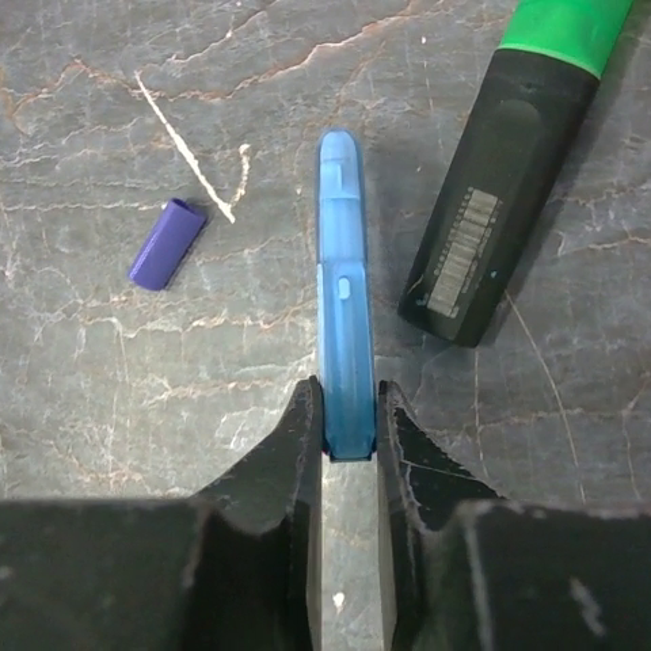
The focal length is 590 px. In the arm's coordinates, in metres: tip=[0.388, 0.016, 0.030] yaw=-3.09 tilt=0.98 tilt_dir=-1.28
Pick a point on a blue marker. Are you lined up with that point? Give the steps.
Blue marker: at (341, 229)
Spot straight below the gripper: (380, 389)
Gap right in the image ≈ 0.000 m
Gap up in the image ≈ 0.040 m
Image right, in the arm's axes = (cos(yaw), sin(yaw)) = (cos(-3.09), sin(-3.09)) = (-0.999, -0.052)
Image up, in the arm's axes = (-sin(yaw), cos(yaw)) = (0.052, -0.999)
Move = gap right × image right + gap up × image up = 0.000 × (-0.999, -0.052) + 0.040 × (0.052, -0.999) = (0.002, -0.040) m
New position = tip + move = (0.388, 0.016) + (0.002, -0.040) = (0.390, -0.024) m
Length of the move = √(0.002² + (-0.040)²) = 0.040 m
Lined up (within 0.02 m)? 0.040 ≥ 0.02, so no
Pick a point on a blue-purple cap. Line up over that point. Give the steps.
Blue-purple cap: at (178, 227)
Spot straight below the gripper: (380, 389)
Gap right in the image ≈ -0.065 m
Gap up in the image ≈ 0.050 m
Image right, in the arm's axes = (cos(yaw), sin(yaw)) = (cos(-3.09), sin(-3.09)) = (-0.999, -0.052)
Image up, in the arm's axes = (-sin(yaw), cos(yaw)) = (0.052, -0.999)
Move = gap right × image right + gap up × image up = -0.065 × (-0.999, -0.052) + 0.050 × (0.052, -0.999) = (0.068, -0.047) m
New position = tip + move = (0.388, 0.016) + (0.068, -0.047) = (0.456, -0.031) m
Length of the move = √(0.068² + (-0.047)²) = 0.083 m
Lined up before moving (within 0.02 m)? 0.083 ≥ 0.02, so no
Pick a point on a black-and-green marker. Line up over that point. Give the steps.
Black-and-green marker: at (552, 53)
Spot straight below the gripper: (380, 389)
Gap right in the image ≈ 0.050 m
Gap up in the image ≈ 0.082 m
Image right, in the arm's axes = (cos(yaw), sin(yaw)) = (cos(-3.09), sin(-3.09)) = (-0.999, -0.052)
Image up, in the arm's axes = (-sin(yaw), cos(yaw)) = (0.052, -0.999)
Move = gap right × image right + gap up × image up = 0.050 × (-0.999, -0.052) + 0.082 × (0.052, -0.999) = (-0.046, -0.085) m
New position = tip + move = (0.388, 0.016) + (-0.046, -0.085) = (0.342, -0.069) m
Length of the move = √((-0.046)² + (-0.085)²) = 0.097 m
Lined up before moving (within 0.02 m)? 0.097 ≥ 0.02, so no
